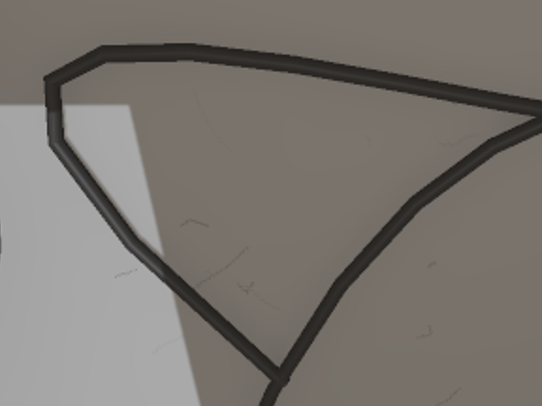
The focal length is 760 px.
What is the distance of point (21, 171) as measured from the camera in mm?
184

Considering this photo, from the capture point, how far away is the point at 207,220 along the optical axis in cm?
18.0

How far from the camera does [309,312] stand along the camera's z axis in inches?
7.27

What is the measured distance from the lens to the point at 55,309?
19.6 cm

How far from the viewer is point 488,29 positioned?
15.4cm
